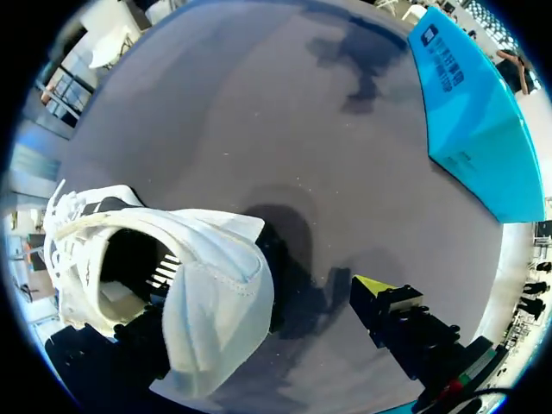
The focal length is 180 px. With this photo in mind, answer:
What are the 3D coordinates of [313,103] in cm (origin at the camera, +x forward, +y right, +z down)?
(16.0, 2.6, -11.1)

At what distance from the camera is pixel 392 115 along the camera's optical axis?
0.166 meters

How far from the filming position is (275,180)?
0.497 feet

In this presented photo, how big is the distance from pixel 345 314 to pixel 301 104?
0.208 m

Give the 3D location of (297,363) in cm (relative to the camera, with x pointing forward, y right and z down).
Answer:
(13.9, 0.9, 15.6)

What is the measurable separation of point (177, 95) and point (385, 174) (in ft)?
0.821

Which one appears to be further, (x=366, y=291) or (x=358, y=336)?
(x=358, y=336)

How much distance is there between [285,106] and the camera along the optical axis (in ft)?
0.518

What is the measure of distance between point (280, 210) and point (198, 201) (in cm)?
7.3

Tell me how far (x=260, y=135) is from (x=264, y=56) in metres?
0.124

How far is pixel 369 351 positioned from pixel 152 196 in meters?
0.284

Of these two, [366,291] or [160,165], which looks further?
[160,165]

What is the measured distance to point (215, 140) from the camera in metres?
0.151

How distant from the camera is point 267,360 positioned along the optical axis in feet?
0.451

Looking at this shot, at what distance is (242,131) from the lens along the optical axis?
0.503 ft

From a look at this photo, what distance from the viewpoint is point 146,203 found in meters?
0.142

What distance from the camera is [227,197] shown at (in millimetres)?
148

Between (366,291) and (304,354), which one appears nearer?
(366,291)

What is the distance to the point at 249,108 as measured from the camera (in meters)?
0.156

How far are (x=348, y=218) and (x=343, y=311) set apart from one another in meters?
0.088

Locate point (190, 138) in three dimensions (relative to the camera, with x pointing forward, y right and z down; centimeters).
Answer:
(15.0, -9.7, -7.3)
